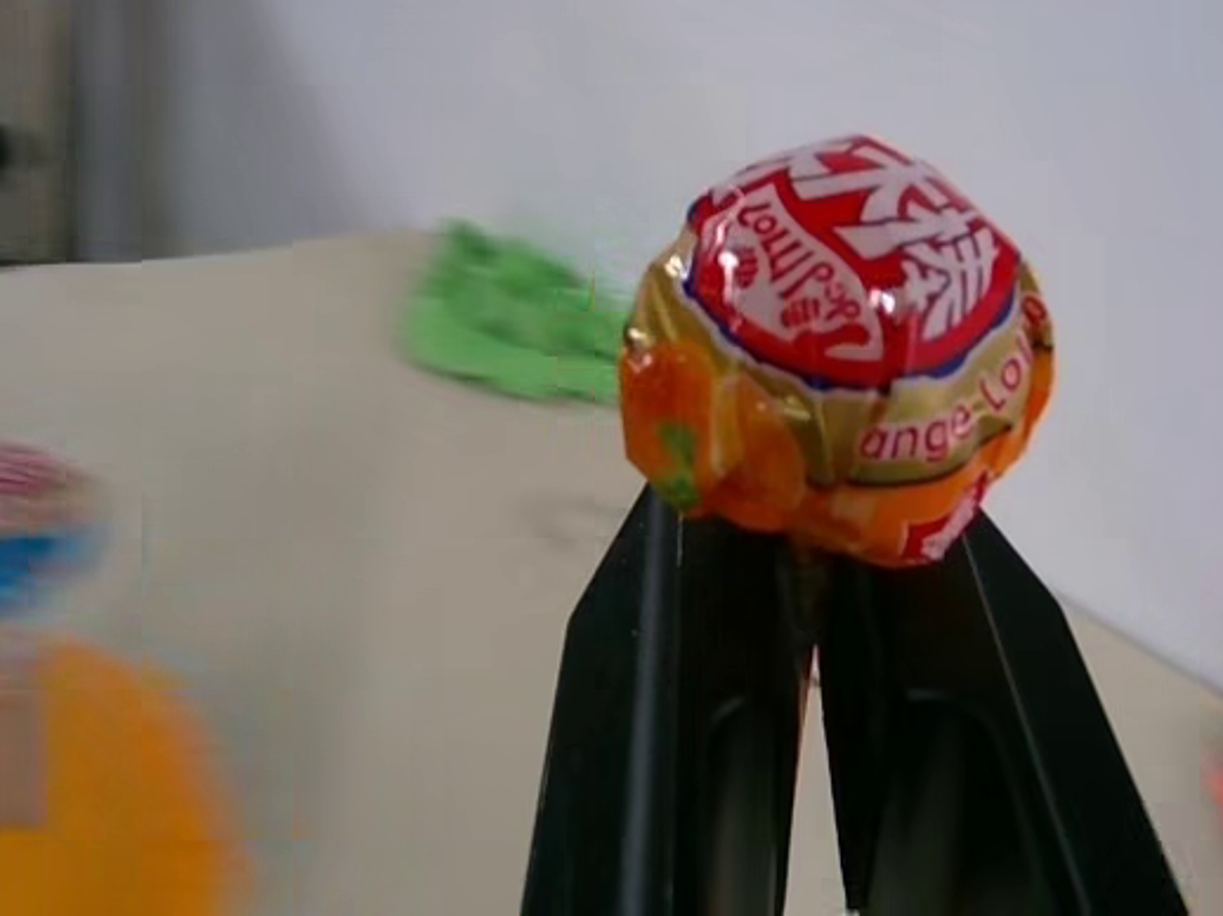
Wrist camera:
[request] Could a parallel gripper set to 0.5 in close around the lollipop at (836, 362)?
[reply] no
